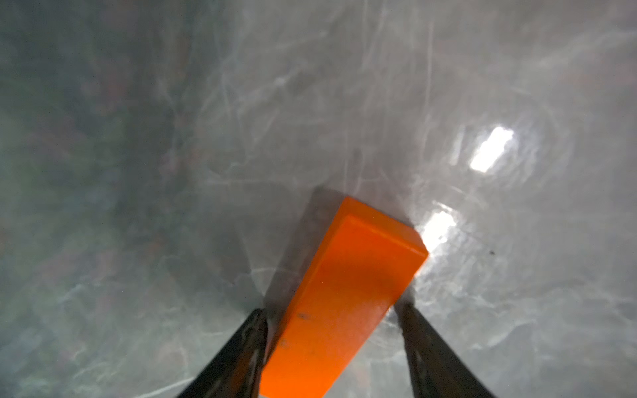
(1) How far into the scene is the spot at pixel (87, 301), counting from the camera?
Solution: About 10.4 cm
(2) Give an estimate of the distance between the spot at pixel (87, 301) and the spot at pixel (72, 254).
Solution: About 2.5 cm
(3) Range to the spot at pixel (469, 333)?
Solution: About 9.9 cm
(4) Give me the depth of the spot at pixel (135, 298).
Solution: About 10.1 cm
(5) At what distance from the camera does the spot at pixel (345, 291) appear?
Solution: About 7.5 cm
